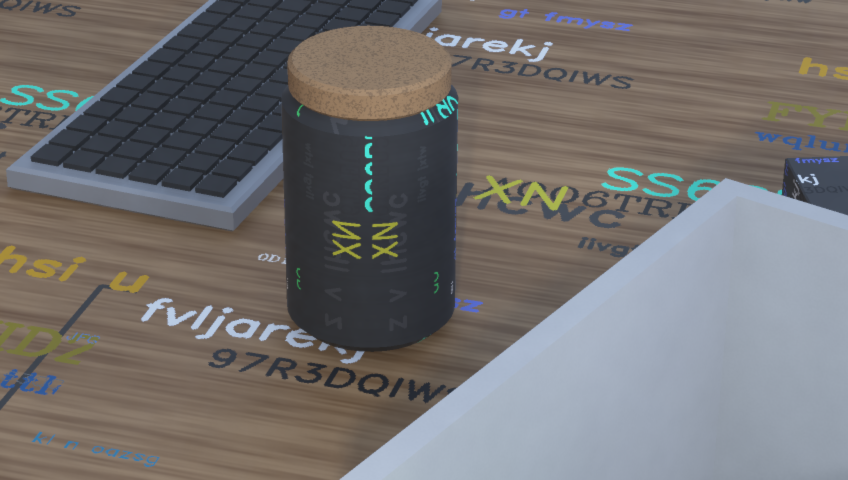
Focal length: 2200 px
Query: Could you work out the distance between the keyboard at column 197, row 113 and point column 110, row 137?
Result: ~5.3 centimetres
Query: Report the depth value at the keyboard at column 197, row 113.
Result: ~119.1 centimetres
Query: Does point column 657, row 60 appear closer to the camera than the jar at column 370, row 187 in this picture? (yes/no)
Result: No
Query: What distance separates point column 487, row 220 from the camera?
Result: ~112.3 centimetres
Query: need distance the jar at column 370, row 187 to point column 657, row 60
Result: ~38.0 centimetres
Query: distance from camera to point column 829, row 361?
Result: ~78.9 centimetres
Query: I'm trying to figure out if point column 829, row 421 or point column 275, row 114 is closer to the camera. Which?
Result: Point column 829, row 421
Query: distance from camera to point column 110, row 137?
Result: ~116.5 centimetres
